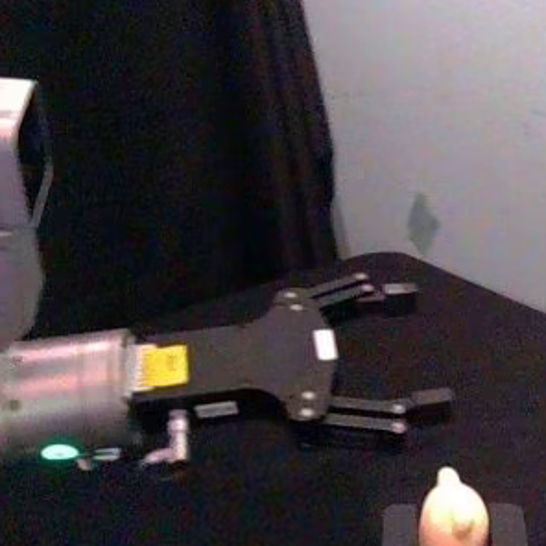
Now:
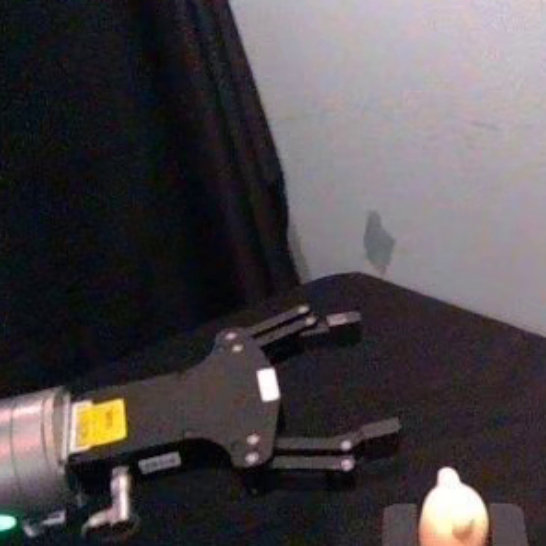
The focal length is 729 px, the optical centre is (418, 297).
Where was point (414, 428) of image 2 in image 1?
[449, 407]
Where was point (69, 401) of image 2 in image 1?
[134, 342]
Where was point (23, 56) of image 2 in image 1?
[92, 13]
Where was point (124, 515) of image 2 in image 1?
[181, 455]
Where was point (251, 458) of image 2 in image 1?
[306, 413]
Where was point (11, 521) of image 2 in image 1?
[73, 451]
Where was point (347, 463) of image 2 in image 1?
[399, 426]
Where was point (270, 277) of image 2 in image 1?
[311, 251]
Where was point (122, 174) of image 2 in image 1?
[177, 137]
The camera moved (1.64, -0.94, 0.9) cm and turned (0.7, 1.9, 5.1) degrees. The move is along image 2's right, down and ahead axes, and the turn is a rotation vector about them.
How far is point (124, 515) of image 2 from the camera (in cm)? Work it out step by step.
In image 1: (181, 455)
Lens distortion: small
With the camera's turn undone = (181, 455) rotated by (-0.7, -1.9, -5.1) degrees = (169, 488)
Shift in x = 169 - 124 = 45 px
Pixels from centre = 169 - 418 = -249 px
Depth = (focal length * move right - pixels from centre * move ahead) / shift = (729 * 1.64 - (-249) * 0.9) / 45 = (1195.56 - (-224.1)) / 45 = 1419.66 / 45 = 31.5 cm
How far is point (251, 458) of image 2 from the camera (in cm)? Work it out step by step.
In image 1: (306, 413)
Lens distortion: small
With the camera's turn undone = (306, 413) rotated by (-0.7, -1.9, -5.1) degrees = (292, 433)
Shift in x = 292 - 251 = 41 px
Pixels from centre = 292 - 418 = -126 px
Depth = (focal length * move right - pixels from centre * move ahead) / shift = (729 * 1.64 - (-126) * 0.9) / 41 = (1195.56 - (-113.4)) / 41 = 1308.96 / 41 = 31.9 cm
